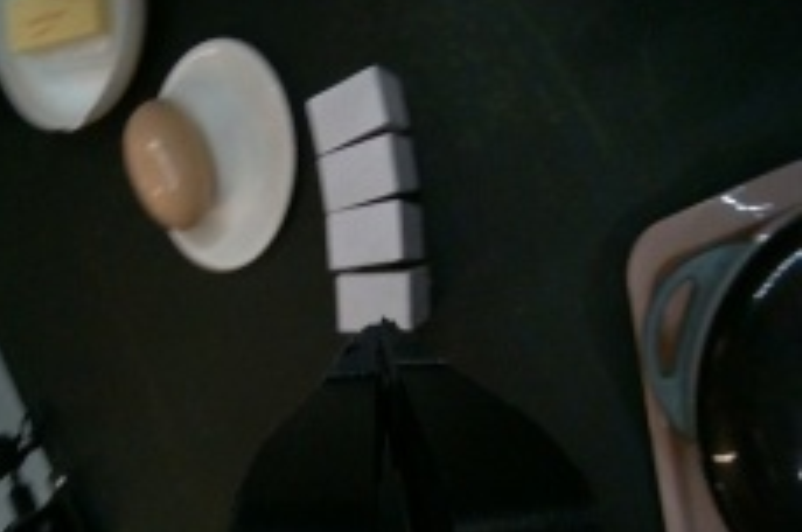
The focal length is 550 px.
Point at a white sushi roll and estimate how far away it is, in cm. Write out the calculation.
Position in the image: (365, 173)
Opposite edges: (318, 181), (414, 160)
Apparent size = sqrt((414 - 318)**2 + (181 - 160)**2) = 98 px
Real size ~ 5.0 cm
Depth = focal length * real size / apparent size = 550 * 5.0 / 98 = 28.1 cm
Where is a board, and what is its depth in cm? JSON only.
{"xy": [674, 477], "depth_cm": 25.0}
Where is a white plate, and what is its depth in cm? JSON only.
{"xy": [239, 92], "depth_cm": 33.2}
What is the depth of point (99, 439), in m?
0.398
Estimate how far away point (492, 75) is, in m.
0.281
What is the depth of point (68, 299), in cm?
40.3
